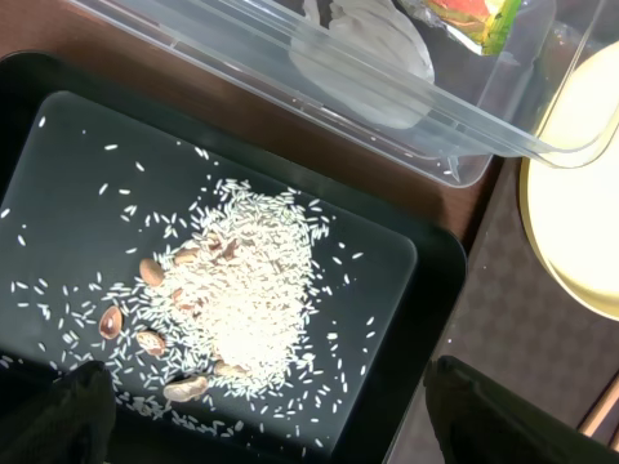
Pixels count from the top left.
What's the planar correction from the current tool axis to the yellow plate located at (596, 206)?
right: 22.5 cm / down: 3.6 cm
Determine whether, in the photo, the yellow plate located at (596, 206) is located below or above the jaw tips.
above
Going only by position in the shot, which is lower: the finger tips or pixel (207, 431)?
pixel (207, 431)
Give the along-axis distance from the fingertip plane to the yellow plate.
~19.1 cm
